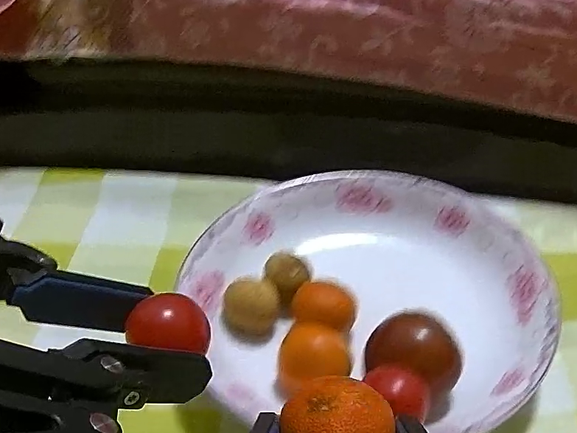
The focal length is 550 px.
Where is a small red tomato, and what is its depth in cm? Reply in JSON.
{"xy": [166, 321], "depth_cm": 17.6}
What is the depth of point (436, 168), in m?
0.34
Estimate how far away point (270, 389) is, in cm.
23.9
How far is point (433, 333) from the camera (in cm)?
21.7
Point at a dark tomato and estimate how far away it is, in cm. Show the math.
Position in the image: (412, 338)
Edges: (372, 332), (461, 365)
Size in the image = sqrt((461 - 372)**2 + (365 - 332)**2) = 95 px
Actual size ~ 3.9 cm
Distance = focal length * actual size / size in the image = 550 * 3.9 / 95 = 22.6 cm
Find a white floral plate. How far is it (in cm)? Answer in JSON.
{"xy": [408, 242], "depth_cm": 30.9}
